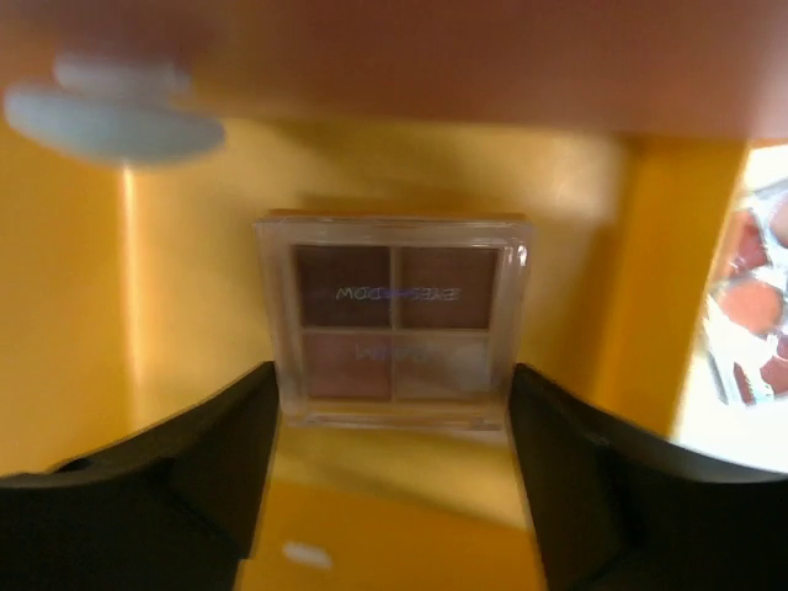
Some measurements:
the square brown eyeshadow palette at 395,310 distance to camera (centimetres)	13.0
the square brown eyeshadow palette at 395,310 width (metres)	0.068
